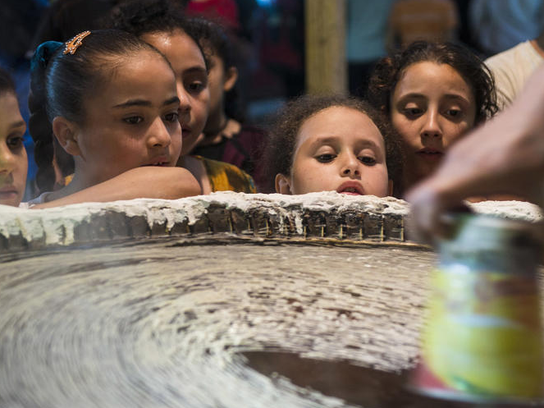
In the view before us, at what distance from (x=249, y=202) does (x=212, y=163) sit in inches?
31.4

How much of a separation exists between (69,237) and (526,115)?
27.5 inches

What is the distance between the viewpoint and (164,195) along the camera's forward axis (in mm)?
1521

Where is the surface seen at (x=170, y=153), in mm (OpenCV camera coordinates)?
(-210, -105, 1662)

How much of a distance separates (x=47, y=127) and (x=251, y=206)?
658 mm

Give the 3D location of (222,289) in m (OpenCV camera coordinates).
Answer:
(-0.06, 0.11, 1.01)

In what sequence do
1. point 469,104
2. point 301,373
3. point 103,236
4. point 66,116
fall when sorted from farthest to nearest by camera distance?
1. point 469,104
2. point 66,116
3. point 103,236
4. point 301,373

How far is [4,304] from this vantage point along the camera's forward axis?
877 mm

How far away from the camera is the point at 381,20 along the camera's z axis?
3850 mm

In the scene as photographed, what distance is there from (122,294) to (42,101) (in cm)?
91

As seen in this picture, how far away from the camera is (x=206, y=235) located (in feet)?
4.15

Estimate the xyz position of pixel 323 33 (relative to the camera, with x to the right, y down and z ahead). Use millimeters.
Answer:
(234, -772, 3627)

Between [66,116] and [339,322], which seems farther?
[66,116]

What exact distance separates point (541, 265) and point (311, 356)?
53cm

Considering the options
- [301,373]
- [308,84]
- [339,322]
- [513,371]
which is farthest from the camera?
[308,84]

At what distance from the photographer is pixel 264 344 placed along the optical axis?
33.8 inches

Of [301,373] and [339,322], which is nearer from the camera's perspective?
[301,373]

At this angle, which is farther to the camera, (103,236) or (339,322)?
(103,236)

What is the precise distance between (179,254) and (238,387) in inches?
17.2

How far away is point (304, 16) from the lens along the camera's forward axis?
12.4 feet

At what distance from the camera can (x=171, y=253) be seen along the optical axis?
3.80 feet

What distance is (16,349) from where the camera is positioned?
773mm

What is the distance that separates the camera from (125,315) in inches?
34.9
